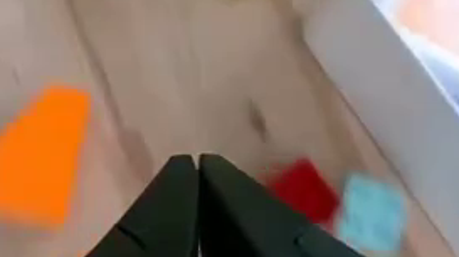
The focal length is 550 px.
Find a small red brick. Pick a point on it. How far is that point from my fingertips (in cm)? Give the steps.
Where the fingertips would meet: pixel (208, 186), depth ≈ 10.9 cm
Small red brick: pixel (305, 192), depth ≈ 26.5 cm
Ahead = object depth - fingertip depth = 26.5 - 10.9 = 15.6 cm
Right of the fingertips ≈ 6.2 cm
Down from the fingertips ≈ 3.0 cm
Distance = √(ahead² + right² + down²) = √(15.6² + 6.2² + 3.0²) = 17.1 cm
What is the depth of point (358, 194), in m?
0.27
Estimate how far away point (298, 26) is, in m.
0.31
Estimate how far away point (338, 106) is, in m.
0.30
